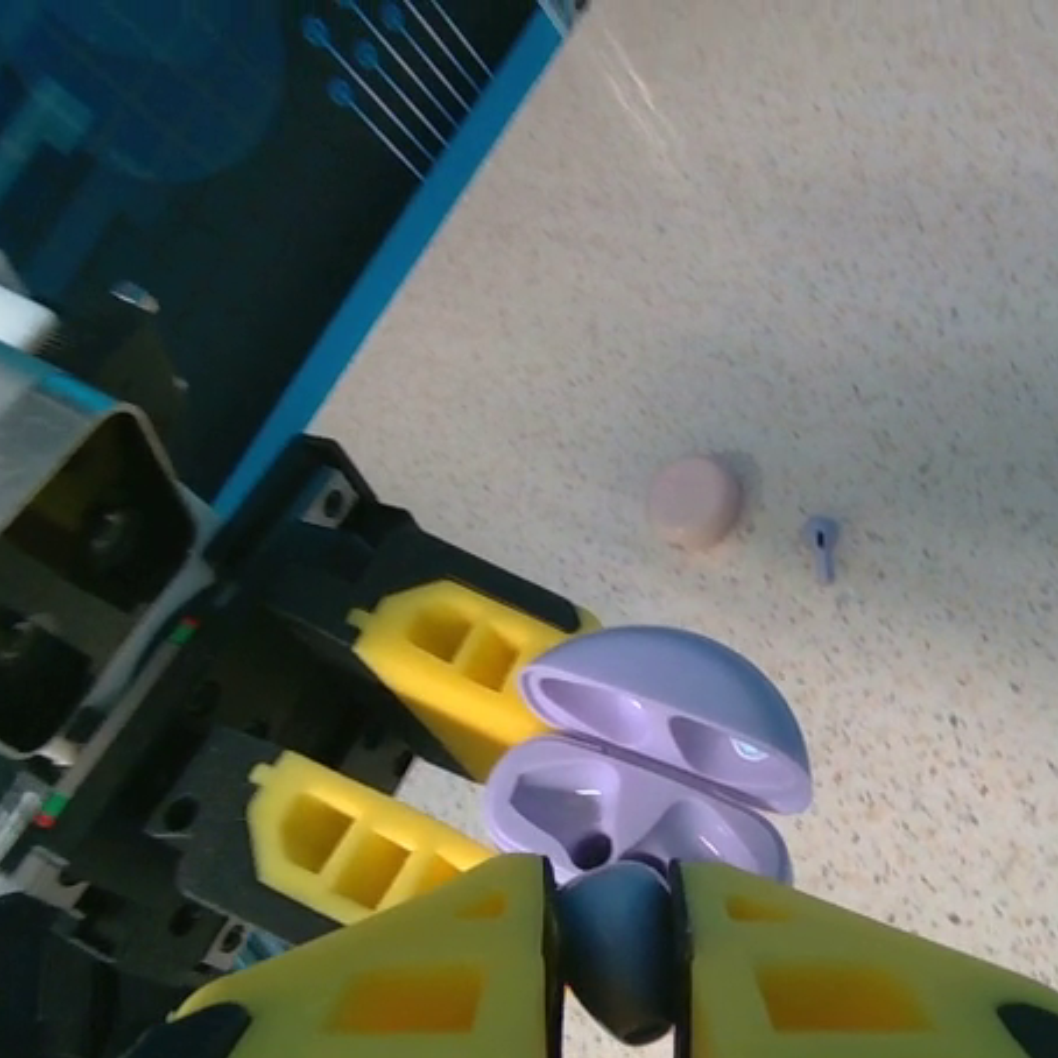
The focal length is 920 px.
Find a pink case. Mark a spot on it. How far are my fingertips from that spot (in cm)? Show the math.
Where the fingertips would meet: pixel (618, 907), depth ≈ 9.3 cm
Pink case: pixel (695, 499), depth ≈ 45.0 cm
Ahead = object depth - fingertip depth = 45.0 - 9.3 = 35.7 cm
Right of the fingertips ≈ 4.3 cm
Down from the fingertips ≈ -6.8 cm
Total distance = sqrt(ahead^2 + right^2 + down^2) = sqrt(35.7^2 + 4.3^2 + (-6.8)^2) = 36.6 cm
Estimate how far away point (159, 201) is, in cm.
64.4
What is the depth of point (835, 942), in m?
0.070
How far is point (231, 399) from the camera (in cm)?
72.9
